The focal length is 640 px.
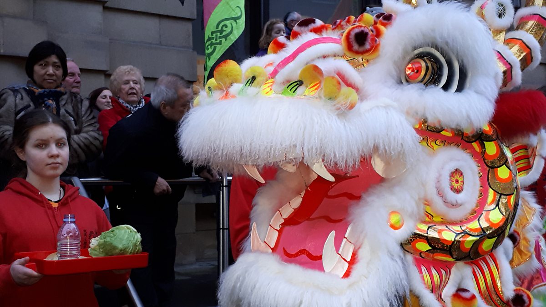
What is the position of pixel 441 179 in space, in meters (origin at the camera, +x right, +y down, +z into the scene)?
(0.63, 0.10, 2.37)

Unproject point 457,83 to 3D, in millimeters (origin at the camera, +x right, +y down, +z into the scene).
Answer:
(695, -265, 2391)

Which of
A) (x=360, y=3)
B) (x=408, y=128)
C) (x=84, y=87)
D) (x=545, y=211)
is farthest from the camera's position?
(x=360, y=3)

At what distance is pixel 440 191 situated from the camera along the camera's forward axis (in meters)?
2.38

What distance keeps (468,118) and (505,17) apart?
0.60m

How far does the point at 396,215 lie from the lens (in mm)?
2334

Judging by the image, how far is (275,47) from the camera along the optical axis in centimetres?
276

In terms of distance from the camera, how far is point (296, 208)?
8.46 ft

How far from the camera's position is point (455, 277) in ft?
8.04

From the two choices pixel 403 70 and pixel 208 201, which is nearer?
pixel 403 70

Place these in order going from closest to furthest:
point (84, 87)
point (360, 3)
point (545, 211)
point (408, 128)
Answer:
point (408, 128)
point (545, 211)
point (84, 87)
point (360, 3)

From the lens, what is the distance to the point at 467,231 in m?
2.37

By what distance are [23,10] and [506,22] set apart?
476cm

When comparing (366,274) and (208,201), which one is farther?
(208,201)

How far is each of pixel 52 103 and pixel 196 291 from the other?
7.21 feet

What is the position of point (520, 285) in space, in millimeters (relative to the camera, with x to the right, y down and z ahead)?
(1092, 584, 2799)

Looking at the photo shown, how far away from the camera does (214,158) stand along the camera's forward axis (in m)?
2.29

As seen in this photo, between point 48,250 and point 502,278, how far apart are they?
1.83m

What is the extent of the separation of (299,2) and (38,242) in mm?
6126

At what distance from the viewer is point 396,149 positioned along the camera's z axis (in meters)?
2.17

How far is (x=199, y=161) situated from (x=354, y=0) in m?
5.85

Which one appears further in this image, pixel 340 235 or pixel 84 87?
pixel 84 87

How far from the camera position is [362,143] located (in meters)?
2.14
